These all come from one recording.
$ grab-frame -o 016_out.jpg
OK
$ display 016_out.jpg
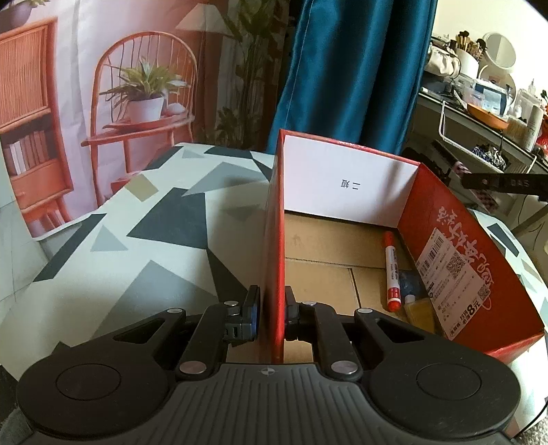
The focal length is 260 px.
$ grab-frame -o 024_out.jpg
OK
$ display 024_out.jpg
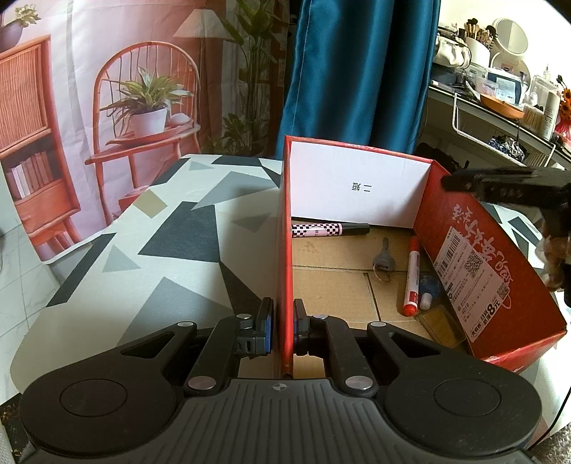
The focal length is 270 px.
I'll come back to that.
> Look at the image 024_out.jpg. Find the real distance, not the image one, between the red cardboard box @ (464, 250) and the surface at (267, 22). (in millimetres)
1224 mm
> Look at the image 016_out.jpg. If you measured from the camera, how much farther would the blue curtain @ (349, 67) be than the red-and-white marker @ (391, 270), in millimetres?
156 mm
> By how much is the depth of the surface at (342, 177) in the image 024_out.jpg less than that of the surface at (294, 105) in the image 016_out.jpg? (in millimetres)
177 mm
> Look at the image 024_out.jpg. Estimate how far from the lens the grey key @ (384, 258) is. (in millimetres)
335 mm
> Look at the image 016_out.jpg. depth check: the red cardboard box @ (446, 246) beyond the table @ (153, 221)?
no
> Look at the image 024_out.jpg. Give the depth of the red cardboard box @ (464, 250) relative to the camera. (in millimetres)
257 mm
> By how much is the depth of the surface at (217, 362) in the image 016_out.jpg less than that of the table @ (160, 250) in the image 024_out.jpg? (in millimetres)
263 mm
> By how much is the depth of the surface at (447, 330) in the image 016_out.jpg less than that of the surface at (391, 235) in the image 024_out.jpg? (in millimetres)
158 mm
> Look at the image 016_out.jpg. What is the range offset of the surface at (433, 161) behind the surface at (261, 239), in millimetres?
790 mm
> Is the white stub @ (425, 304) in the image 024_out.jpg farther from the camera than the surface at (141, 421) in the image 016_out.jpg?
yes
